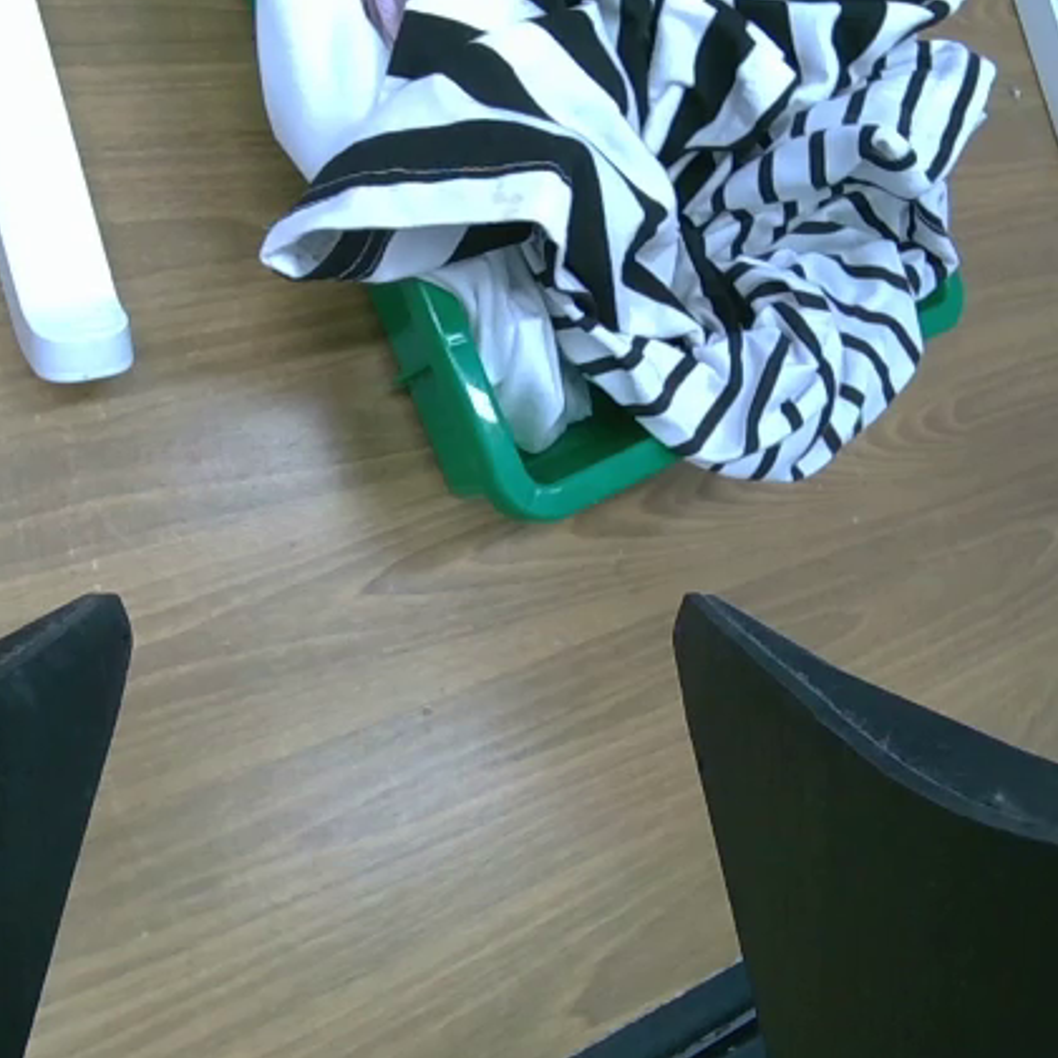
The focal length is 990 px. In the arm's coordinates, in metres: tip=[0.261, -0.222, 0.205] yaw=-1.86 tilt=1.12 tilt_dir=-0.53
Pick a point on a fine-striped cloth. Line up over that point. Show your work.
Fine-striped cloth: at (666, 99)
Spot straight below the gripper: (161, 657)
Error right in the image: about 0.163 m
Error up in the image: about 0.207 m
Image right, in the arm's axes = (cos(yaw), sin(yaw)) = (cos(-1.86), sin(-1.86)) = (-0.285, -0.958)
Image up, in the arm's axes = (-sin(yaw), cos(yaw)) = (0.958, -0.285)
Move = error right * image right + error up * image up = 0.163 * (-0.285, -0.958) + 0.207 * (0.958, -0.285) = (0.152, -0.215) m
New position = tip + move = (0.261, -0.222) + (0.152, -0.215) = (0.413, -0.437) m
Distance to move = sqrt(0.152^2 + (-0.215)^2) = 0.263 m
Lined up to begin with (within 0.02 m)? 0.263 >= 0.02, so no
